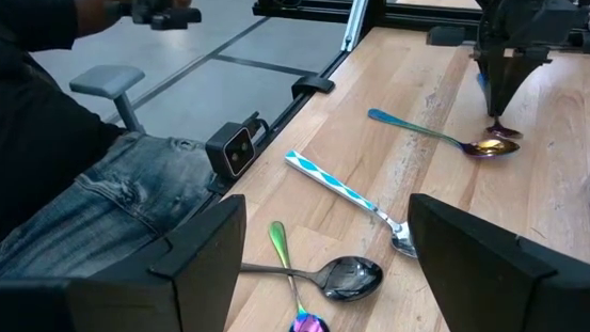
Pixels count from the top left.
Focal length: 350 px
the spoon at [487, 147] left-right relation to gripper = right
forward distance from fingertips along the gripper's pointing direction to the spoon at [487, 147] (centimetres) = 25.6
